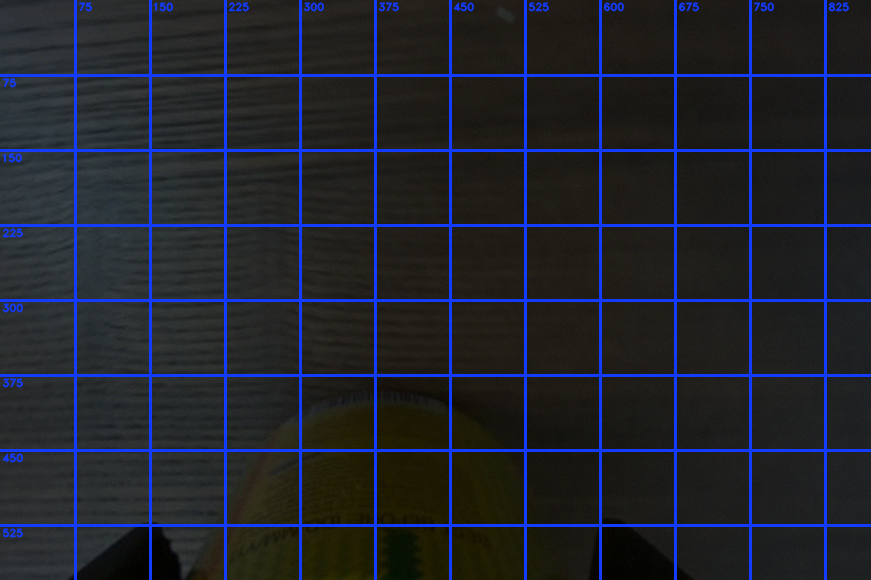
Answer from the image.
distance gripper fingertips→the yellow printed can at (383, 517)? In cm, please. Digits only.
1.8
